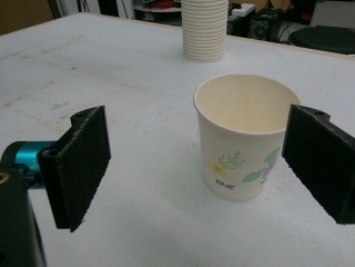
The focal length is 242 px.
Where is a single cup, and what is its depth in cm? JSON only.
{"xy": [244, 144], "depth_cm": 14.4}
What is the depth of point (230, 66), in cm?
38.1
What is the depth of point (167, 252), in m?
0.166
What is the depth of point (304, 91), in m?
0.313
